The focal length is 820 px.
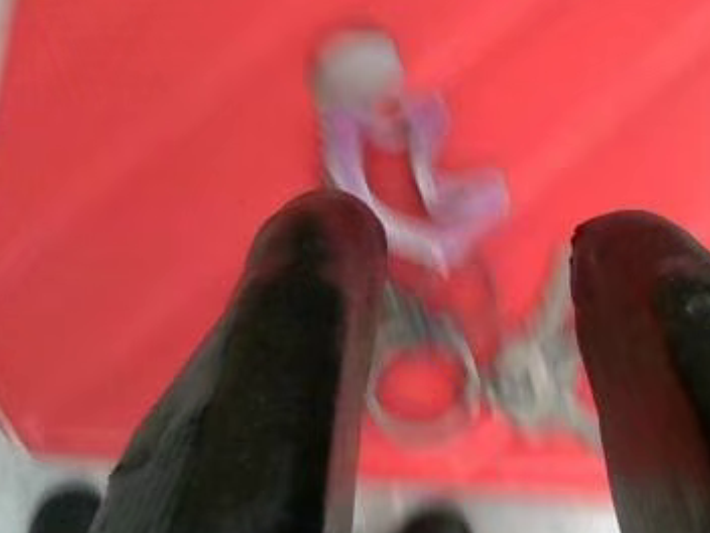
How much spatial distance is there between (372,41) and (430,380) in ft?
0.363

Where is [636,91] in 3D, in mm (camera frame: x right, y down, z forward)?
(88, -55, 245)

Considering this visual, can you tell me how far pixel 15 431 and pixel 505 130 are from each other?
17.8 cm

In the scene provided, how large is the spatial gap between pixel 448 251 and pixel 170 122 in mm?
102

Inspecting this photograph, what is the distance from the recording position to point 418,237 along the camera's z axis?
0.802 ft

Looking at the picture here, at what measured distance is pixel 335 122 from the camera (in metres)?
0.257

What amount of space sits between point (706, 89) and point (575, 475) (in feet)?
0.409

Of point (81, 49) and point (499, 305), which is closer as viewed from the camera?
point (499, 305)

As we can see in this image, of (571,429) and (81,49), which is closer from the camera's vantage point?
(571,429)

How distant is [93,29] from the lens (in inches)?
10.98

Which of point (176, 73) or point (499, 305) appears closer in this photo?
point (499, 305)

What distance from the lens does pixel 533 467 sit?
0.230 metres

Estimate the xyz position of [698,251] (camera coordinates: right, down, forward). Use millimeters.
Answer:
(36, -2, 82)

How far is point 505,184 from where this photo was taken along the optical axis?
9.65 inches

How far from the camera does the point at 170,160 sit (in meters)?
0.267

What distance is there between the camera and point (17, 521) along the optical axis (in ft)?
2.349

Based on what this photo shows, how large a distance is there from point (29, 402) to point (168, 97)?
10.5cm

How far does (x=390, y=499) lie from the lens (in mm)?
661

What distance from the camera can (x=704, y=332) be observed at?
2.56 inches

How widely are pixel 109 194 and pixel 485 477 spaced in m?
0.147

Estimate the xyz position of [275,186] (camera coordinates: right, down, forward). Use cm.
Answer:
(-2.5, -2.6, 26.0)
